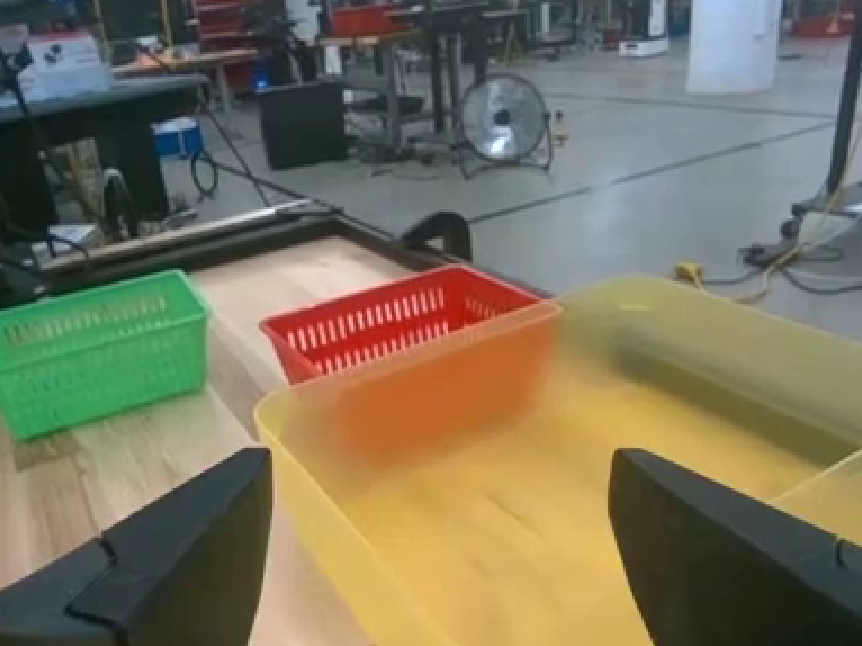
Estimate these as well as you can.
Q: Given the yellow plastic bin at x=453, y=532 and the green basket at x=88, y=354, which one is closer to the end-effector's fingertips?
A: the yellow plastic bin
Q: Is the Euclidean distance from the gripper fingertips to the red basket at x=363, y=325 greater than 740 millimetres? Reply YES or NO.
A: NO
